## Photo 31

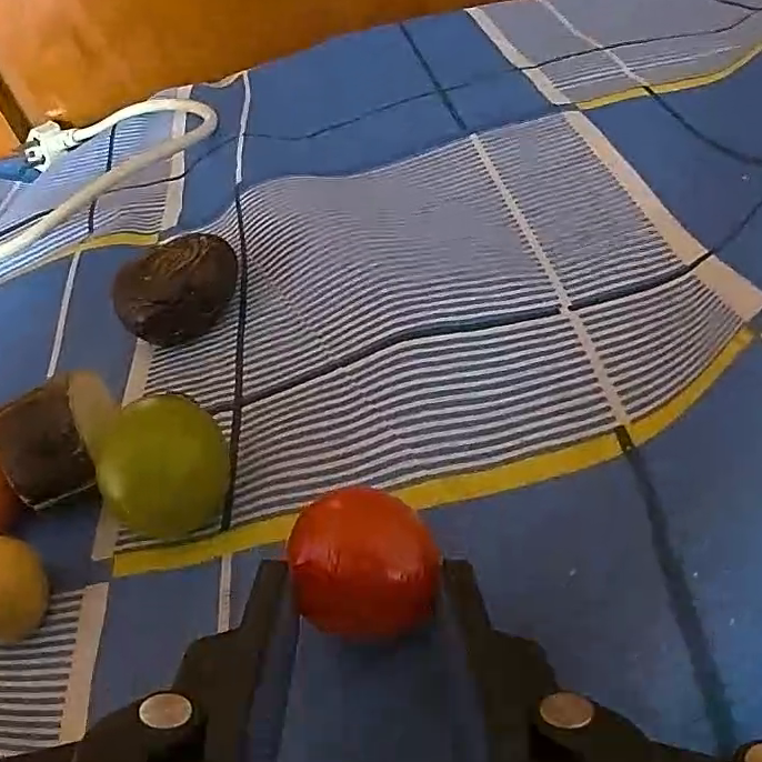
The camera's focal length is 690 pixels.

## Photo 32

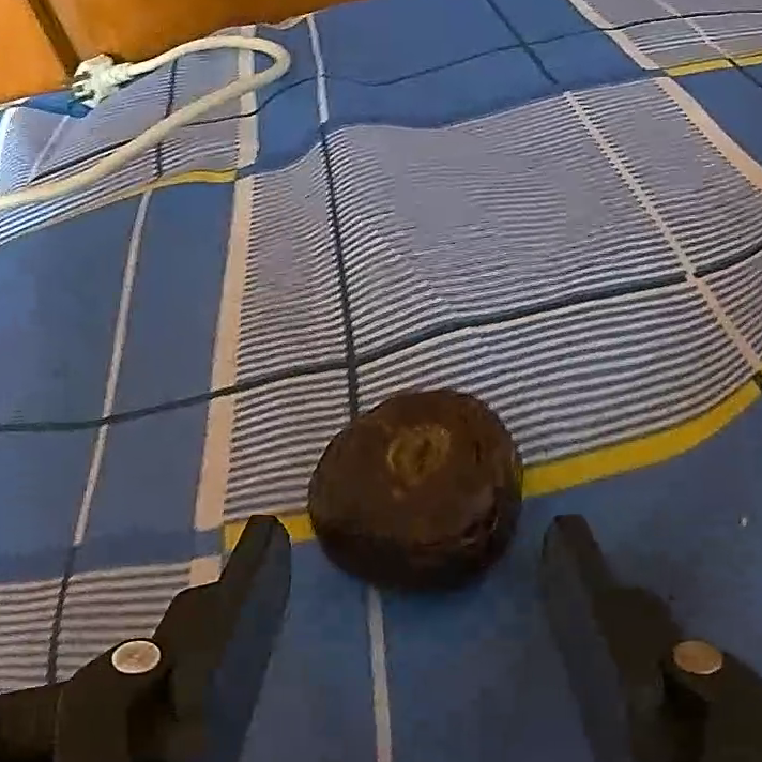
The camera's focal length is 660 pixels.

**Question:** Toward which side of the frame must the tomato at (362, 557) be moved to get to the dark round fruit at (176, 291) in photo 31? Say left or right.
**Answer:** Left

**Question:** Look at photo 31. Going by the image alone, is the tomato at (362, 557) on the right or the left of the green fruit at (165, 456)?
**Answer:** Right

